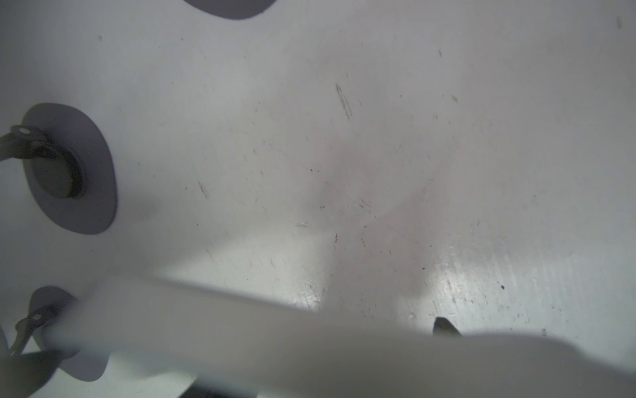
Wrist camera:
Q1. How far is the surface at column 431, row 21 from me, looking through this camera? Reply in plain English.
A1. Estimated at 10.0 cm.

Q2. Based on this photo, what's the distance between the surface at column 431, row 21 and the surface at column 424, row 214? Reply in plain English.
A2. approx 8.3 cm

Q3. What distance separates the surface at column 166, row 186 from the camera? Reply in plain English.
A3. 14.3 cm, roughly.

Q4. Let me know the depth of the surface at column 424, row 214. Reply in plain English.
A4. 11.4 cm from the camera.

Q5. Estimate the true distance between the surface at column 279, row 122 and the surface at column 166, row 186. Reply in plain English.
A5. It comes to 8.8 cm.

